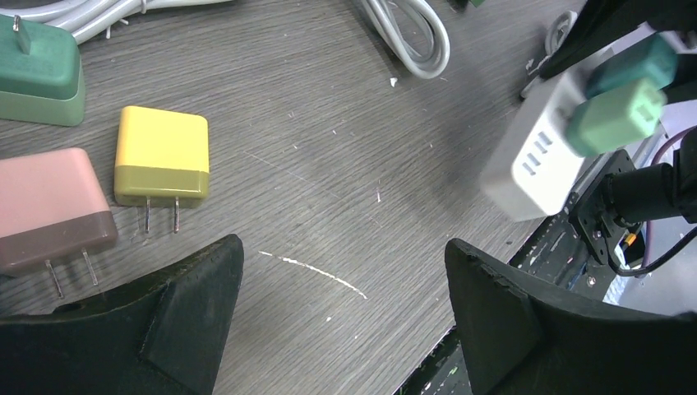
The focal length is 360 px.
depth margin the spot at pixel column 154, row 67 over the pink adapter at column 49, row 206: 6.0 cm
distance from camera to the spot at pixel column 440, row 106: 32.5 cm
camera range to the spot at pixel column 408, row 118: 29.9 cm
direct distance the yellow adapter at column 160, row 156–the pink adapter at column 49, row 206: 4.7 cm
